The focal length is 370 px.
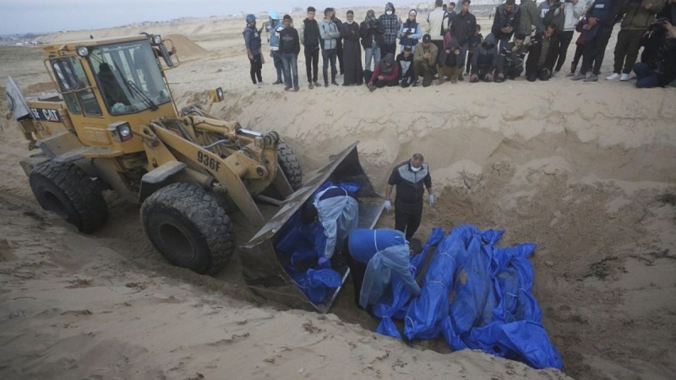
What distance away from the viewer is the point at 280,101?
27.9 feet

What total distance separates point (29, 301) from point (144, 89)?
10.3 feet

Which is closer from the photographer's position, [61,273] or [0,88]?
[61,273]

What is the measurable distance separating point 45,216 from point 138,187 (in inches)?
51.9

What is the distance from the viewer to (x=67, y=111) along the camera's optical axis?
5.46 m

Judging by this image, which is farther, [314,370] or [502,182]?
[502,182]

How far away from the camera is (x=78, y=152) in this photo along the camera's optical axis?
17.3ft

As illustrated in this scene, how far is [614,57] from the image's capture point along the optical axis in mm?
6754

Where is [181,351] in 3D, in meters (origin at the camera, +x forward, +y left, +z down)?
(2.76, 1.17, 1.21)

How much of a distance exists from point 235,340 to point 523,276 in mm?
3590

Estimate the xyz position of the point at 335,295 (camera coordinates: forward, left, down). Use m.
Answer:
(4.37, 0.03, 1.24)

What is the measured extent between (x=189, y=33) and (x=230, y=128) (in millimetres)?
46795

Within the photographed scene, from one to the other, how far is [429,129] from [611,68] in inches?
170

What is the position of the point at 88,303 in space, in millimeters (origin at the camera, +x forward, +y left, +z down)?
(3301, 2225, 1011)

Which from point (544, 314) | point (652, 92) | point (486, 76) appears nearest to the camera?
point (544, 314)

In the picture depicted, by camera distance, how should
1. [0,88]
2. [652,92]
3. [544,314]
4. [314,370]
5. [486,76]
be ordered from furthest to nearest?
[0,88], [486,76], [652,92], [544,314], [314,370]

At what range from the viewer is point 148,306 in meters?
3.44

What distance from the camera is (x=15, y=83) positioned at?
5.94 metres

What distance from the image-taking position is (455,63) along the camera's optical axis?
754 centimetres

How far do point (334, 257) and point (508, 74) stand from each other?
17.6ft

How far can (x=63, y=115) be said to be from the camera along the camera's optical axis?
5.49 meters

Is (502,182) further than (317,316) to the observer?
Yes

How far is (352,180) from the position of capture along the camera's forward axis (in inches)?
238
